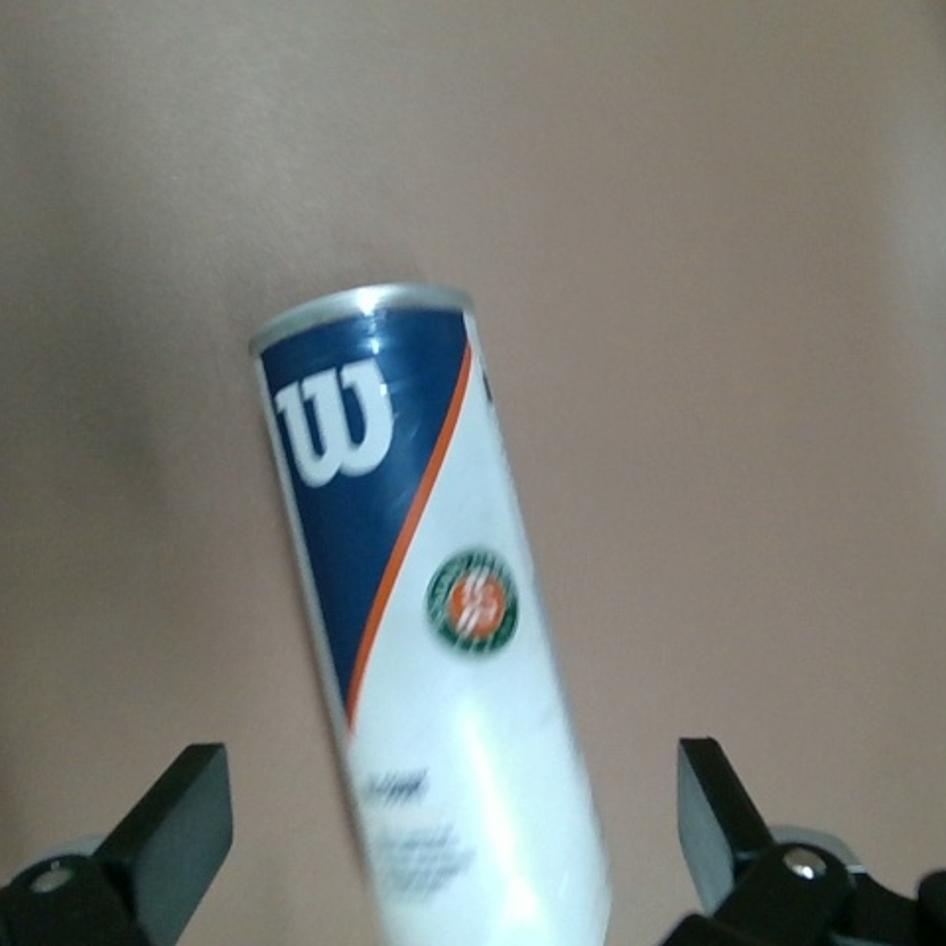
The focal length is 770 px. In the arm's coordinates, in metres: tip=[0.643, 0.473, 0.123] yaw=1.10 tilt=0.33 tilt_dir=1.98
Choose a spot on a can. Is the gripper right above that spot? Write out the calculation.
Can: at (434, 629)
Going straight down, the gripper lands at: (436, 727)
Offset right in the image ≈ -0.001 m
Offset up in the image ≈ 0.025 m
Image right, in the arm's axes = (cos(yaw), sin(yaw)) = (cos(1.10), sin(1.10)) = (0.454, 0.891)
Image up, in the arm's axes = (-sin(yaw), cos(yaw)) = (-0.891, 0.454)
Move = offset right · image right + offset up · image up = -0.001 · (0.454, 0.891) + 0.025 · (-0.891, 0.454) = (-0.023, 0.010) m
Target = tip + move = (0.643, 0.473) + (-0.023, 0.010) = (0.620, 0.483) m
Length of the move = √((-0.023)² + 0.010²) = 0.025 m
Lined up (within 0.02 m)? 0.025 ≥ 0.02, so no
